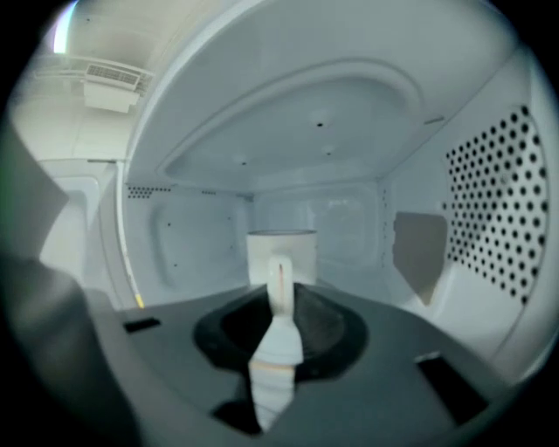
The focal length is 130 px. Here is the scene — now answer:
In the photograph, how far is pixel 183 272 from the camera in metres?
0.17

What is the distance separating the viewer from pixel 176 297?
0.15 meters

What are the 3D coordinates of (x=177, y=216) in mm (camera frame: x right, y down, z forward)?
(-160, -7, 170)

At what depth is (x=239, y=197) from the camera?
303 mm

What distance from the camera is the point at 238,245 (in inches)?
11.42

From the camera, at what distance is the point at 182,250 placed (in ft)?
0.57

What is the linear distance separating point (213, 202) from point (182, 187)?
0.07 m

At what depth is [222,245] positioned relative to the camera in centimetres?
25.0

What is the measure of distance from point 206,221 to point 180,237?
5.8cm

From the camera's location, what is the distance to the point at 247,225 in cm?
32.2

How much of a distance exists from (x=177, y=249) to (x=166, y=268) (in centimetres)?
3.3

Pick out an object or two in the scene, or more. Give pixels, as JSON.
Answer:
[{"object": "white cup", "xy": [302, 254]}]

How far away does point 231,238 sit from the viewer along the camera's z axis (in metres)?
0.28

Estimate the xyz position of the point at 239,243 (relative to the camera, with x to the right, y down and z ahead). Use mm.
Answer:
(-99, 53, 294)
